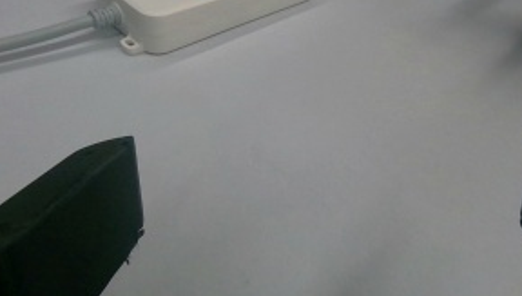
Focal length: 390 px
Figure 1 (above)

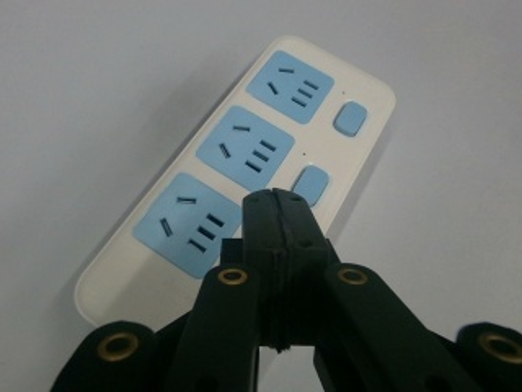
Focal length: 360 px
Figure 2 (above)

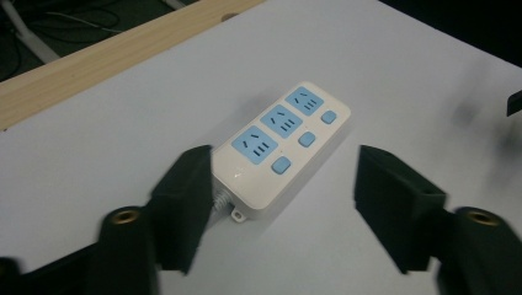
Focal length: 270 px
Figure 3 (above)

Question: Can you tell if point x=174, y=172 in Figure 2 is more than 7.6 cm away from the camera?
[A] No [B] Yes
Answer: [B]

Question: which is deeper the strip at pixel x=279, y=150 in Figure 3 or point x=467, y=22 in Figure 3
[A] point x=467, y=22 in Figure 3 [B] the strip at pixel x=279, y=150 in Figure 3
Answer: [A]

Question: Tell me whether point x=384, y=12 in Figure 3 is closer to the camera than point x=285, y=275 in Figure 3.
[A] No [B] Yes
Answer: [A]

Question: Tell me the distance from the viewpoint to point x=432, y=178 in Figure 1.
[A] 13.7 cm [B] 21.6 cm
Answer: [B]

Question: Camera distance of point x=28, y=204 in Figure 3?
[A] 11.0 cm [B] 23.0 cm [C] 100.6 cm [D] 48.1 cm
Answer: [B]

